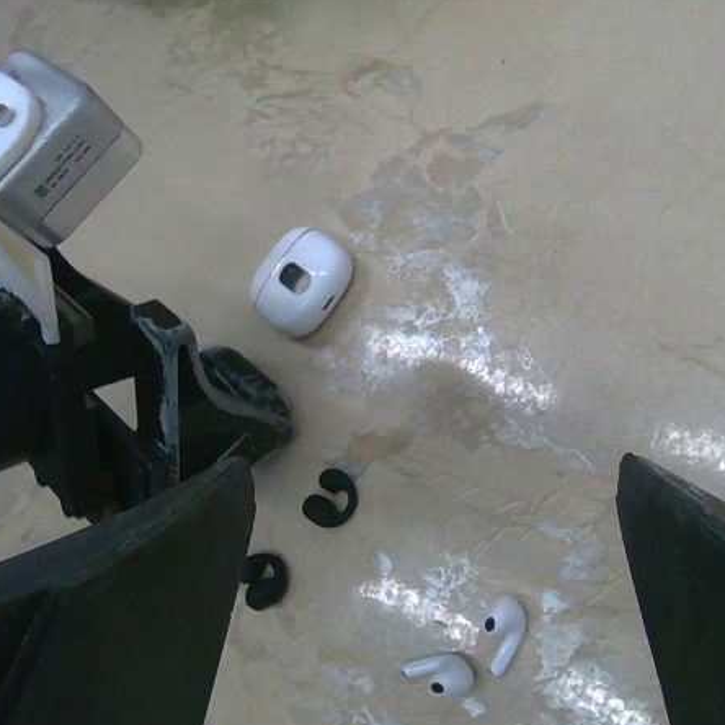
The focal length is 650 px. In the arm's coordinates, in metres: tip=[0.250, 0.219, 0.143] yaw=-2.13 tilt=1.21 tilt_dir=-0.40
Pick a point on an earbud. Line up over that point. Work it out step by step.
Earbud: pixel (449, 673)
Spot straight below the gripper: (560, 524)
Gap right in the picture ~ -0.045 m
Gap up in the picture ~ -0.058 m
Picture right, in the arm's axes = (cos(yaw), sin(yaw)) = (cos(-2.13), sin(-2.13)) = (-0.531, -0.848)
Picture up, in the arm's axes = (-sin(yaw), cos(yaw)) = (0.848, -0.531)
Move = gap right * picture right + gap up * picture up = -0.045 * (-0.531, -0.848) + (-0.058) * (0.848, -0.531) = (-0.025, 0.069) m
Goal = tip + move = (0.250, 0.219) + (-0.025, 0.069) = (0.225, 0.288) m
Length of the move = sqrt((-0.025)**2 + 0.069**2) = 0.073 m
Lined up already (within 0.02 m)? 0.073 >= 0.02, so no
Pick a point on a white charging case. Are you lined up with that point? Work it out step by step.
White charging case: pixel (301, 281)
Spot straight below the gripper: (560, 524)
Gap right in the picture ~ -0.112 m
Gap up in the picture ~ 0.117 m
Picture right, in the arm's axes = (cos(yaw), sin(yaw)) = (cos(-2.13), sin(-2.13)) = (-0.531, -0.848)
Picture up, in the arm's axes = (-sin(yaw), cos(yaw)) = (0.848, -0.531)
Move = gap right * picture right + gap up * picture up = -0.112 * (-0.531, -0.848) + 0.117 * (0.848, -0.531) = (0.159, 0.033) m
Goal = tip + move = (0.250, 0.219) + (0.159, 0.033) = (0.409, 0.252) m
Length of the move = sqrt(0.159**2 + 0.033**2) = 0.162 m
Lined up (within 0.02 m)? 0.162 >= 0.02, so no
